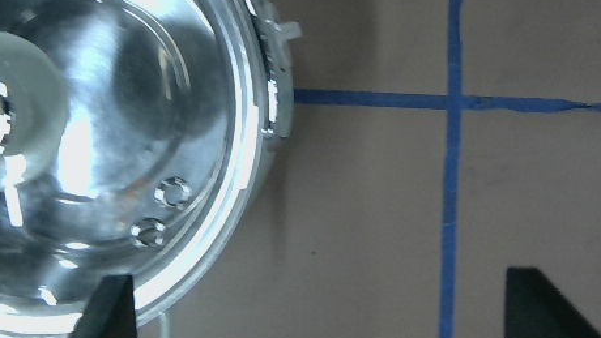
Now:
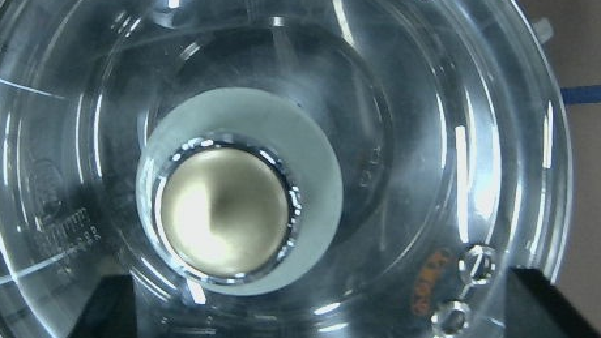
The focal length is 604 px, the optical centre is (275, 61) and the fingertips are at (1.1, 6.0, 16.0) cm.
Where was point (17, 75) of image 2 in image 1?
out of view
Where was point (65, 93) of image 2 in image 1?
out of view
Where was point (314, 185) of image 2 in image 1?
[45, 114]
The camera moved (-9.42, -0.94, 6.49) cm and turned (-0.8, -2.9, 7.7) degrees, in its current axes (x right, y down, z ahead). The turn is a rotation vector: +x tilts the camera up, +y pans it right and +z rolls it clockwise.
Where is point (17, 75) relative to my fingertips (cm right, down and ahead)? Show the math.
In image 1: out of view, so can't triangulate
Depth ≈ 25.2 cm
Right of the camera = (x - centre x) * depth / focal length = (17 - 275) * 25.2 / 604 = -10.8 cm
Down from the camera = (y - centre y) * depth / focal length = (75 - 61) * 25.2 / 604 = 0.6 cm
Offset = (right, down, depth) - fingertips = (-10.8, 0.6, 25.2) - (1.1, 6.0, 16.0) = (-11.9, -5.4, 9.2) cm
Between the fingers? no
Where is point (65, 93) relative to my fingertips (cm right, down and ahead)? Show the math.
In image 1: out of view, so can't triangulate
Depth ≈ 27.4 cm
Right of the camera = (x - centre x) * depth / focal length = (65 - 275) * 27.4 / 604 = -9.5 cm
Down from the camera = (y - centre y) * depth / focal length = (93 - 61) * 27.4 / 604 = 1.5 cm
Offset = (right, down, depth) - fingertips = (-9.5, 1.5, 27.4) - (1.1, 6.0, 16.0) = (-10.6, -4.5, 11.4) cm
Between the fingers? no
